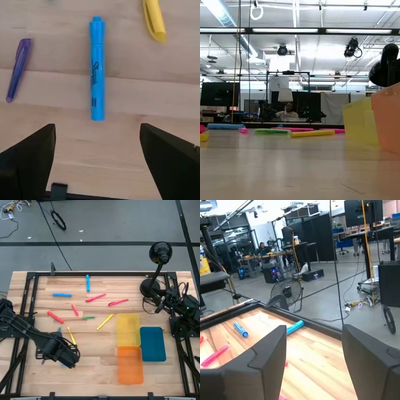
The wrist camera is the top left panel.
Are you pointing at the blue marker at (96, 68) closely enough that the miss is under 4 centimetres? True or false?
Answer: True
gripper to the yellow marker at (154, 20): go left or go right?
Answer: Right
Please tell me how far I should go up or down in the gripper's frame to center on the purple marker at (18, 70). Measure in centimetres.
Answer: Up by 1.6 centimetres
Give the along-axis distance from the fingertip plane to the purple marker at (18, 70). Measure in centimetres.
Answer: About 12.7 centimetres
